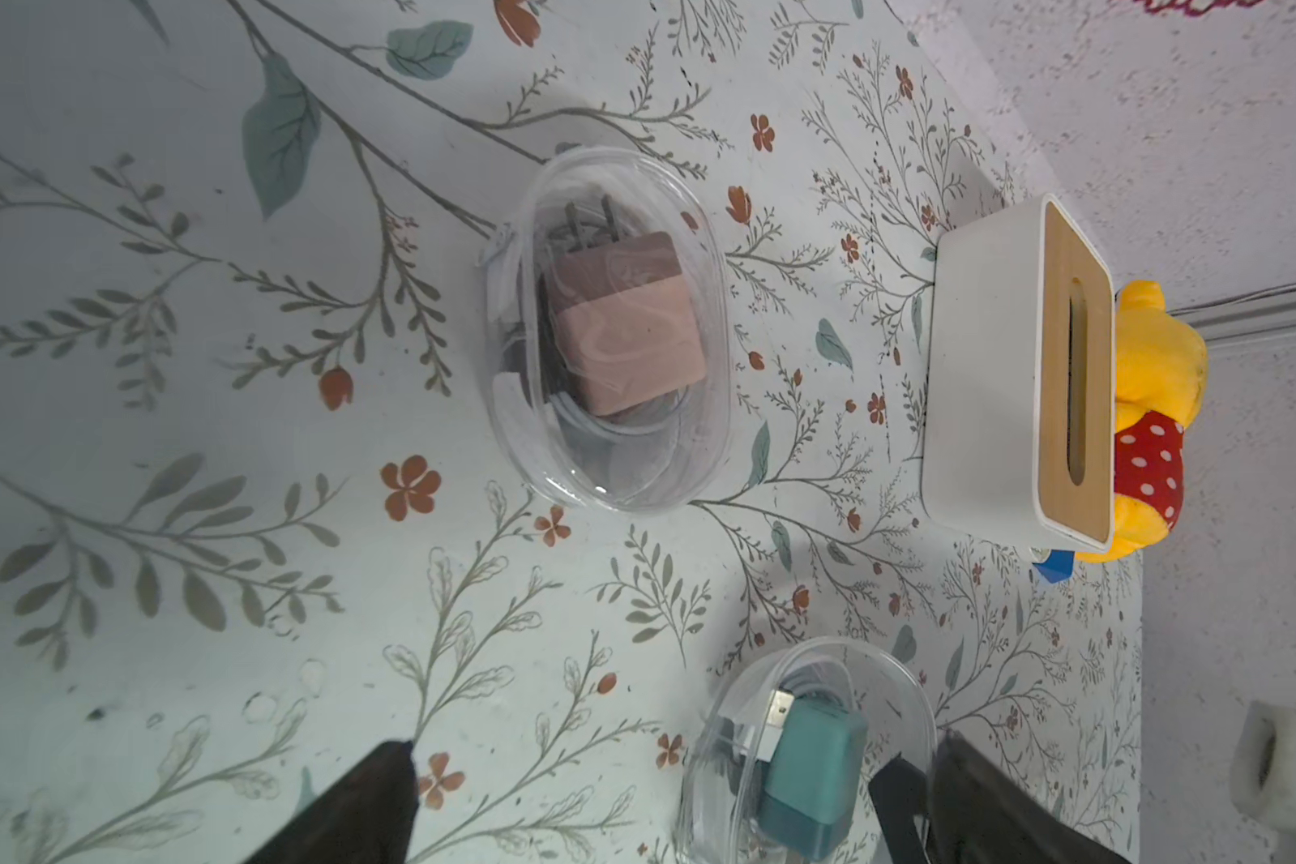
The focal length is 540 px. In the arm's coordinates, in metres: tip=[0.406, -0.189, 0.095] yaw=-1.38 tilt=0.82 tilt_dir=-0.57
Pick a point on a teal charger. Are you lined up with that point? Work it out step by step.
Teal charger: pixel (814, 770)
Going straight down, the gripper lands at: (518, 661)
Offset right in the picture ≈ 0.105 m
Offset up in the picture ≈ -0.049 m
Picture right, in the arm's axes = (cos(yaw), sin(yaw)) = (cos(-1.38), sin(-1.38)) = (0.190, -0.982)
Picture up, in the arm's axes = (-sin(yaw), cos(yaw)) = (0.982, 0.190)
Move = offset right × picture right + offset up × picture up = 0.105 × (0.190, -0.982) + (-0.049) × (0.982, 0.190) = (-0.028, -0.112) m
Goal = tip + move = (0.406, -0.189) + (-0.028, -0.112) = (0.378, -0.301) m
Distance to move = √((-0.028)² + (-0.112)²) = 0.115 m
Lined up (within 0.02 m)? 0.115 ≥ 0.02, so no
